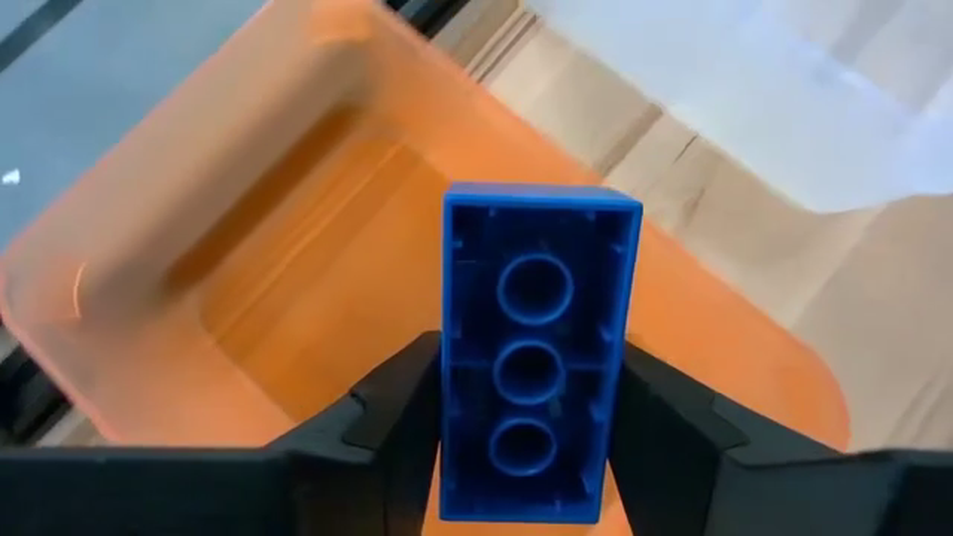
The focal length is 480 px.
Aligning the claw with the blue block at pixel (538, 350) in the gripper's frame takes 0.001 metres right and 0.011 metres up.
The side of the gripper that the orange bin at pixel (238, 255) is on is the left.
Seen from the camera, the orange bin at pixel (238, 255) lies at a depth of 0.187 metres.
